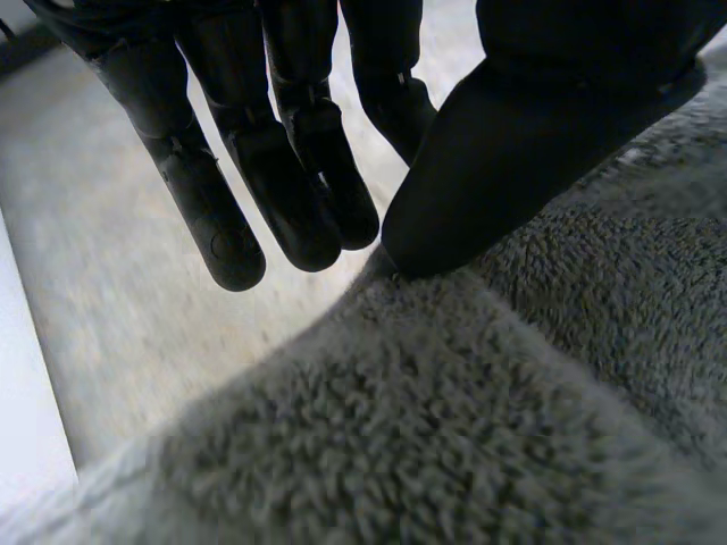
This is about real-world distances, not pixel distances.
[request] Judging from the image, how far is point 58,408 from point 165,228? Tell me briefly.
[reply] roughly 31.5 cm
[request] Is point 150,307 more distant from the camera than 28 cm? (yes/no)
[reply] Yes
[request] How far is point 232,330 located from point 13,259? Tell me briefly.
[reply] Close to 46.3 cm.
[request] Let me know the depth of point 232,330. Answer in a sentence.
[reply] The depth is 64.6 cm.
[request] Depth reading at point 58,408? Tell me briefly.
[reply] Somewhere near 65.8 cm.
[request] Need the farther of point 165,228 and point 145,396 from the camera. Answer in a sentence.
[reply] It's point 165,228.
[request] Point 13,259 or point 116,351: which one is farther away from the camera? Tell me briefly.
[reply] Point 13,259.
